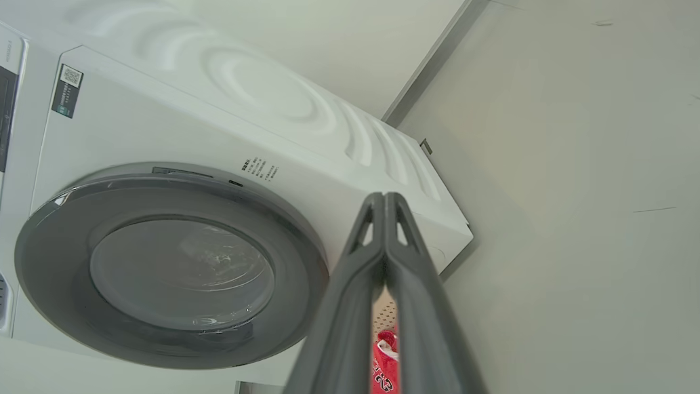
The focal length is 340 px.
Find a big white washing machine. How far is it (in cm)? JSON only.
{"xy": [163, 171], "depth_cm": 41.3}
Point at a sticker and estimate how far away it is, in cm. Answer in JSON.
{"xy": [70, 80], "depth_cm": 35.8}
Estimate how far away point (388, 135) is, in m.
0.719
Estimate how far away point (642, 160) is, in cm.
39.8
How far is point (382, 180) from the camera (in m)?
0.559
